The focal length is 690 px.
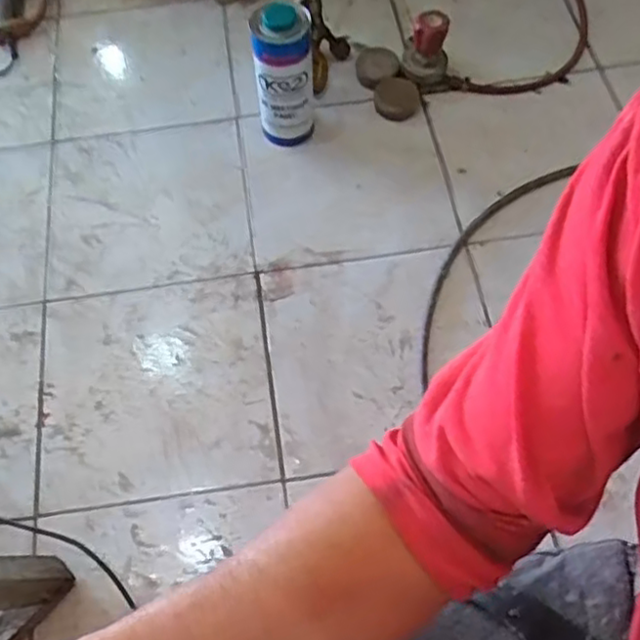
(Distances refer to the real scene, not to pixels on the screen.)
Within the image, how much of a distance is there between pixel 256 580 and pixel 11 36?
1.165m

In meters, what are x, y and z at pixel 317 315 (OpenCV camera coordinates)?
(-0.004, -0.007, 0.933)

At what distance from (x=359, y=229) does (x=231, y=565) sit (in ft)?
2.304

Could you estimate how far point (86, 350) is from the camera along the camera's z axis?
2.959 ft

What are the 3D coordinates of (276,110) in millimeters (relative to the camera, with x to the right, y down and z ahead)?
(-67, -317, 1036)

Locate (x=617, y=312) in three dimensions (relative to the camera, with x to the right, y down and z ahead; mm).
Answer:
(120, -3, 281)

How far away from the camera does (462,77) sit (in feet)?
3.793

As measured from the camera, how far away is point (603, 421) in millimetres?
317

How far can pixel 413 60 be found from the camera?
112.2 cm

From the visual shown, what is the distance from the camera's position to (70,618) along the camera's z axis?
75.7cm

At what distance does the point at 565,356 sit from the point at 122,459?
2.169 feet

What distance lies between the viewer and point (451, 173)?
105.2cm

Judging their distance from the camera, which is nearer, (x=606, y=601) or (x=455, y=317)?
(x=606, y=601)

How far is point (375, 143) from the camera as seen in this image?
108.1cm

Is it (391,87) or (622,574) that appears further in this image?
(391,87)

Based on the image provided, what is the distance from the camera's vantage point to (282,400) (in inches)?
34.56

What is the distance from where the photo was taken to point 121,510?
2.676 ft

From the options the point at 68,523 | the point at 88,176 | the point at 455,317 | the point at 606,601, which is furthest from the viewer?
the point at 88,176

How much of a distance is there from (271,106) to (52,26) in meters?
0.597

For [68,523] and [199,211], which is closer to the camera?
[68,523]

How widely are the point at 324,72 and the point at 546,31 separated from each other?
0.389 meters

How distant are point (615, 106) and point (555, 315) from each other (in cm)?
95.0

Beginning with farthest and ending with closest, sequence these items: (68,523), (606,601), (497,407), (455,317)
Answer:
(455,317)
(68,523)
(606,601)
(497,407)
